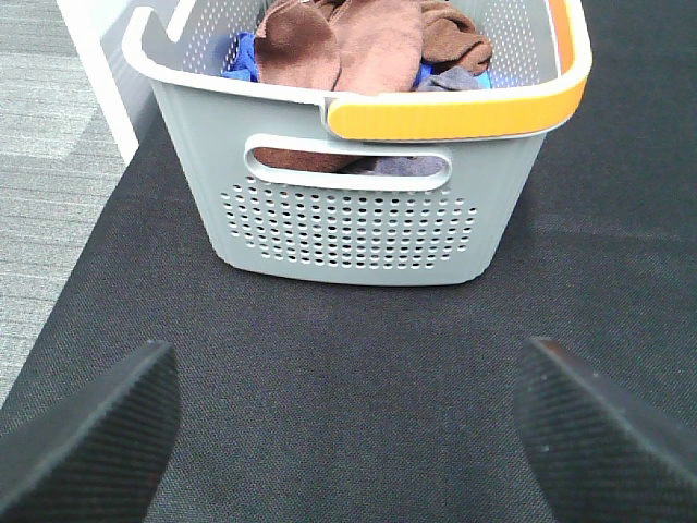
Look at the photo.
What is the projected distance from the fingertips to the grey basket seen at (350, 233) along the approach direction? Use a full sentence.
Projected onto the approach axis, the distance from the fingertips to the grey basket seen at (350, 233) comes to 0.245m.
Is the towel seen at (326, 45) to the gripper's left or to its right? Use a full sentence.
Measured against the claw, the towel seen at (326, 45) lies left.
Which side of the fingers is the blue cloth seen at (241, 53) on, and how far over? Use a full sentence.
The arm's lateral step to align the jaws with the blue cloth seen at (241, 53) is 0.091m to the left.
tool tip to the orange rim strip seen at (457, 109), in tool frame
Use a full sentence.
To bring the fingertips to the orange rim strip seen at (457, 109), the gripper must move 0.059m to the right, 0.036m up and 0.175m forward.
How far sideways must you move the gripper to be aligned with the grey basket seen at (350, 233)? Use a full sentence.
To be in line with the grey basket seen at (350, 233), the fingertips should slide 0.006m to the right.
